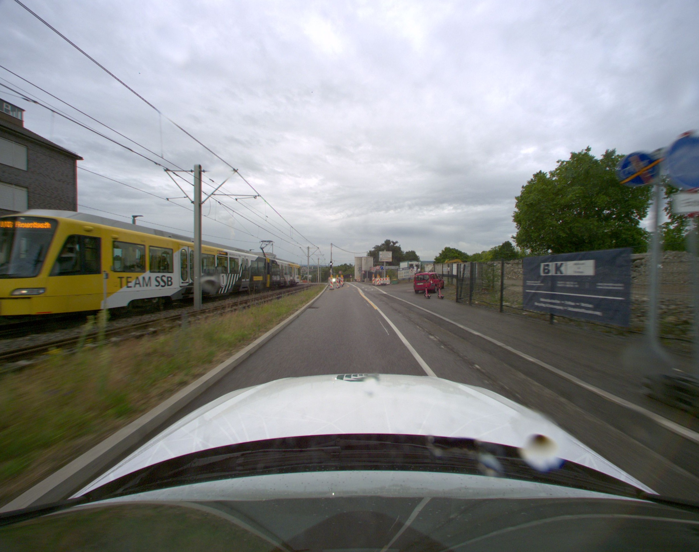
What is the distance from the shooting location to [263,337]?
6200 millimetres

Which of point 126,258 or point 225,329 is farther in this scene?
point 126,258

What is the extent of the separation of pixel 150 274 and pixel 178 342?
28.7 ft

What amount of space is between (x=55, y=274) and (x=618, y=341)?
50.2ft

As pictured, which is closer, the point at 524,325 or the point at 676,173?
the point at 676,173

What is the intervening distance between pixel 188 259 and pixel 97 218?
4706 mm

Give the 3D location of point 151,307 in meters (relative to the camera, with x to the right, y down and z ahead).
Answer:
(-9.38, 1.52, 12.11)

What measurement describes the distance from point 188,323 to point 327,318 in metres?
4.70

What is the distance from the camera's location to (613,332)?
669cm

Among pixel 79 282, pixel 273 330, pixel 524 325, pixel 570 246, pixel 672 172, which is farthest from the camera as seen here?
pixel 570 246

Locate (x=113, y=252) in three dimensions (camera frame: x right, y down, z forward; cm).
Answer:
(-891, -79, 968)

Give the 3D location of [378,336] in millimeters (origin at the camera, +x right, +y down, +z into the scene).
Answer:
(628, 1579, 6719)

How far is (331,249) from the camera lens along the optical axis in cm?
4204

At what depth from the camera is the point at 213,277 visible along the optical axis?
16.4m

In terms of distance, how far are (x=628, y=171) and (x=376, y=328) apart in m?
5.98

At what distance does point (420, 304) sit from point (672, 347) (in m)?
8.59

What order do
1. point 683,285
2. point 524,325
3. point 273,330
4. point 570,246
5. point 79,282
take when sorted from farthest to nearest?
point 570,246 > point 683,285 > point 79,282 > point 524,325 > point 273,330

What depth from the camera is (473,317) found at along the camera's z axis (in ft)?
30.4

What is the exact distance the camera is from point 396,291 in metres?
25.5

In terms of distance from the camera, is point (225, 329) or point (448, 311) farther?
point (448, 311)

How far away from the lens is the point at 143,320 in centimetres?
1039

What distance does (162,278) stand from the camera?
12050 mm

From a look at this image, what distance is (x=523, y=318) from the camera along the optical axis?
889cm
